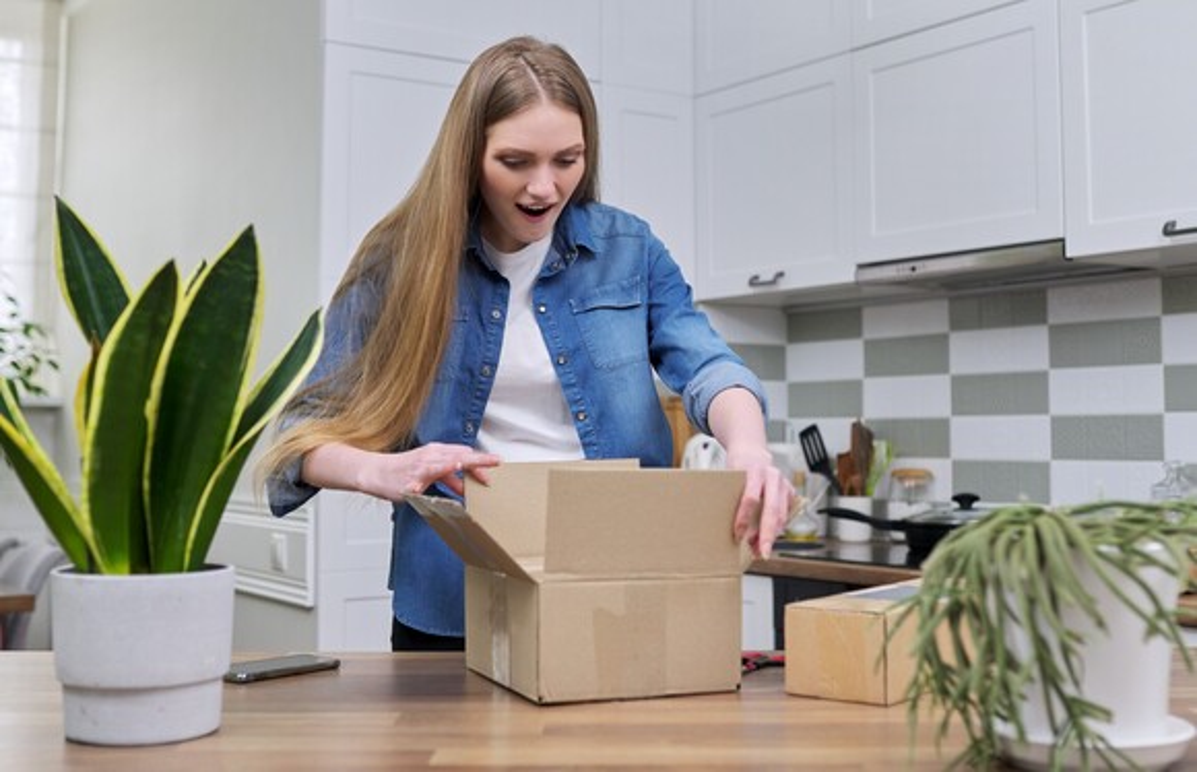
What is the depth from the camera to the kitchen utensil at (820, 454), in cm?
338.3
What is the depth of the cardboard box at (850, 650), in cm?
116.0
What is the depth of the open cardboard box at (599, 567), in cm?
115.4
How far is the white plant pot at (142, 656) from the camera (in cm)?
99.1
